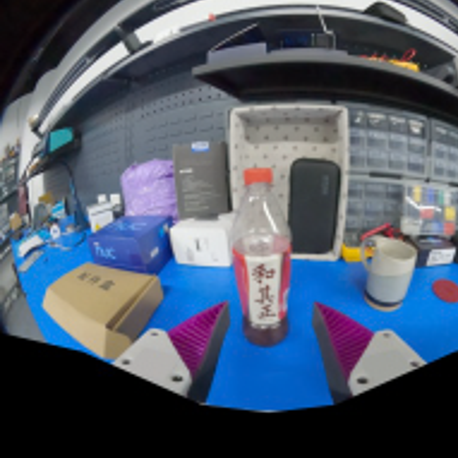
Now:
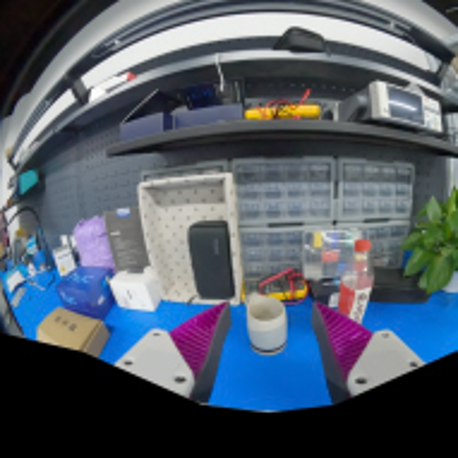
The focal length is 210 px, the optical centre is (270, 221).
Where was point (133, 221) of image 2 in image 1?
[211, 158]
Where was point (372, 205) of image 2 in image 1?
[455, 169]
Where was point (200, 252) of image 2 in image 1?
[303, 192]
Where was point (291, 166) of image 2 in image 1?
[392, 117]
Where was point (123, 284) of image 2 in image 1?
[191, 231]
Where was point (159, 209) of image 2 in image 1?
[248, 146]
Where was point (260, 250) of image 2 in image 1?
[357, 202]
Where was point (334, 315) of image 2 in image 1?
on the gripper
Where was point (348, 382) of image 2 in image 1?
on the gripper
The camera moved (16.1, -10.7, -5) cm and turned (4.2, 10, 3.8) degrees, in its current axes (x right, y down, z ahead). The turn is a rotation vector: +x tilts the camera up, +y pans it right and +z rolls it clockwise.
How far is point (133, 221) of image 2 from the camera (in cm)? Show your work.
Match in image 1: (211, 158)
Lens distortion: too large to triangulate
Depth by eye: about 50.9 cm
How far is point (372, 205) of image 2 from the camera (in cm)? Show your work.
Match in image 1: (455, 169)
Lens distortion: too large to triangulate
Depth by eye: about 56.0 cm
